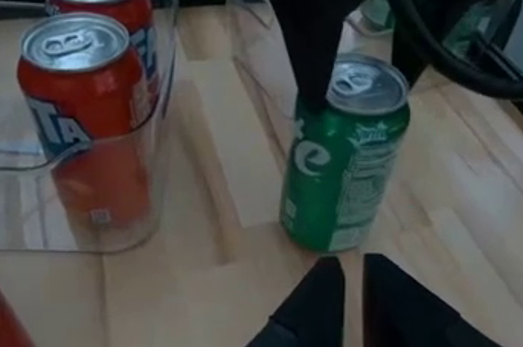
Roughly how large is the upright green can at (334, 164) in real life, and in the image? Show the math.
Actual size ≈ 13.1 cm
Endpoints: (305, 249), (373, 58)
Apparent size = √((373 - 305)² + (249 - 58)²) = 203 px
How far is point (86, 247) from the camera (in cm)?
32.6
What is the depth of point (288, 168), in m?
0.30
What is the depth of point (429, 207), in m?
0.38
